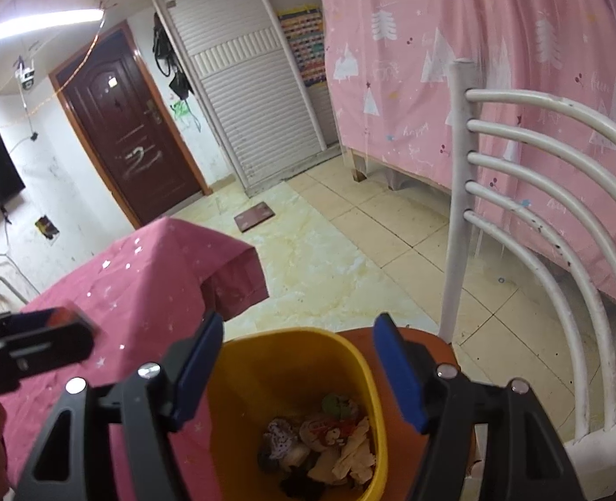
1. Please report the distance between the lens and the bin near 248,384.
32.9 cm.
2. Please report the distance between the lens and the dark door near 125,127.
196.0 cm.
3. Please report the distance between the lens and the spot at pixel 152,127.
208.1 cm.
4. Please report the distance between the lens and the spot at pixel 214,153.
241.7 cm.
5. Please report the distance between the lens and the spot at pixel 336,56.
124.5 cm.
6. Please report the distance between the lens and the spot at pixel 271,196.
205.5 cm.
